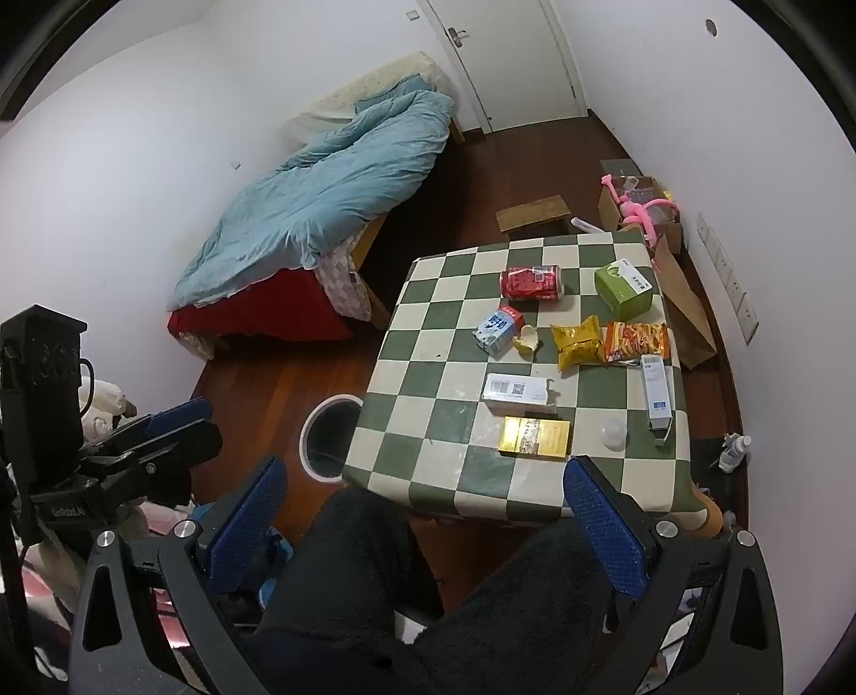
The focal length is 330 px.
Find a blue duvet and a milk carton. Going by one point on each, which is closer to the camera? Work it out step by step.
Blue duvet: at (332, 193), depth ~ 102.2 cm
Milk carton: at (498, 325), depth ~ 55.3 cm
Depths: 55.3 < 102.2
Answer: milk carton
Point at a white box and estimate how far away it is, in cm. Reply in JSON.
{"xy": [518, 394], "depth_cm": 46.6}
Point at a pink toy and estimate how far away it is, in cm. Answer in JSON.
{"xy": [642, 209], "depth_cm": 86.6}
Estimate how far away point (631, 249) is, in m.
0.55
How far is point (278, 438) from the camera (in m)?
1.30
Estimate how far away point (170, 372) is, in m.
1.65
